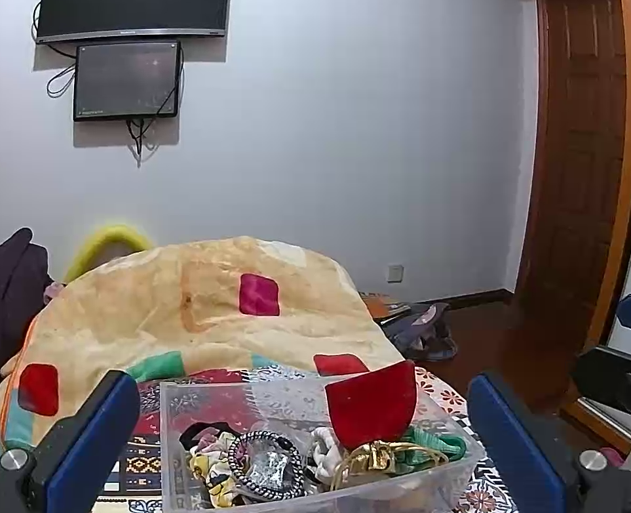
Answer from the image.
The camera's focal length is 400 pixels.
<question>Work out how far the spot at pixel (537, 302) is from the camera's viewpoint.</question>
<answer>roughly 209.1 cm</answer>
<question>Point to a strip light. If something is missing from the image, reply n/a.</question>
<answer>n/a</answer>
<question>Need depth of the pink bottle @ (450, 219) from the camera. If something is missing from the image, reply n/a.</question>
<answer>n/a</answer>
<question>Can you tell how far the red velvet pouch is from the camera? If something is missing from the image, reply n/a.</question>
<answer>roughly 29.3 cm</answer>
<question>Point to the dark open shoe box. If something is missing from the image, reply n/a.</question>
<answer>n/a</answer>
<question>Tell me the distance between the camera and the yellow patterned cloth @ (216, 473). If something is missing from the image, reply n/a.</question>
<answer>roughly 27.2 cm</answer>
